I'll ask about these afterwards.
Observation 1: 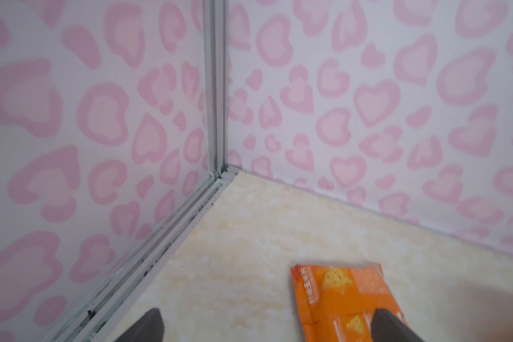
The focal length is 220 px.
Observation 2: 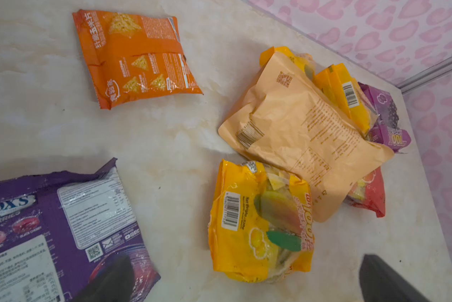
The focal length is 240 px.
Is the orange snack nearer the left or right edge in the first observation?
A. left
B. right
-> B
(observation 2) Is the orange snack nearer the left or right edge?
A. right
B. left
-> B
